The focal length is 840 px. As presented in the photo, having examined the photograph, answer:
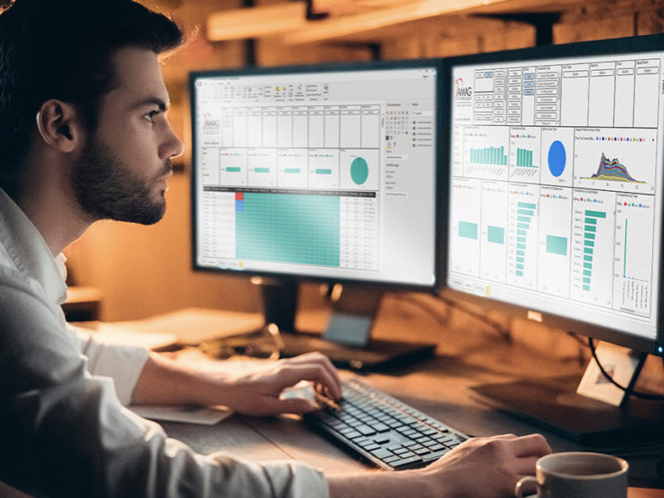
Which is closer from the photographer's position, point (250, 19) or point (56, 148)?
point (56, 148)

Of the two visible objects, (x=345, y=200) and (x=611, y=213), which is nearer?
(x=611, y=213)

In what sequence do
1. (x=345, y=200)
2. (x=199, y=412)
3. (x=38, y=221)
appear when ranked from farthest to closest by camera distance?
(x=345, y=200), (x=199, y=412), (x=38, y=221)

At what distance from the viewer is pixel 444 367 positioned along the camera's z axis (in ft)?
5.00

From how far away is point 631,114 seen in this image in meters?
1.10

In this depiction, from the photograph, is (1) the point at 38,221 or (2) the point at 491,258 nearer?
(1) the point at 38,221

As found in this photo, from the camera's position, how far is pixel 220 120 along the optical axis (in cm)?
166

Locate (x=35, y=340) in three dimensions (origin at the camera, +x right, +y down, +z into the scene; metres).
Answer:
(-0.29, 0.09, 0.82)

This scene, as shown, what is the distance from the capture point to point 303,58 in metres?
2.18

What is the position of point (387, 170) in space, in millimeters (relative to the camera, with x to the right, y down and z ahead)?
(101, -141, 1515)

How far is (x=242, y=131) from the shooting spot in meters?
1.64

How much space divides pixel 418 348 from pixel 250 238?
0.40m

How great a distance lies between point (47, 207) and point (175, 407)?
0.41 m

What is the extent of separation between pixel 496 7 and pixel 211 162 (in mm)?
624

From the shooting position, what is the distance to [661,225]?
1.07 m

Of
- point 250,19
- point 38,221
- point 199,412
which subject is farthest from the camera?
point 250,19

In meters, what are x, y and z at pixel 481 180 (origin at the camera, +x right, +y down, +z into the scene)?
(0.24, -0.11, 1.37)

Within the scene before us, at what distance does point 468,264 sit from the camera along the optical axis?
1425 millimetres

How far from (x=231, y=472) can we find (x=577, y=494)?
34 centimetres

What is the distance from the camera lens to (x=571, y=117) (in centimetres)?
119

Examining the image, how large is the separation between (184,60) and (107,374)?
1127 millimetres

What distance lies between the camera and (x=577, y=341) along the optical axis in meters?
1.52

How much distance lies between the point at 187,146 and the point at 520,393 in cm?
113
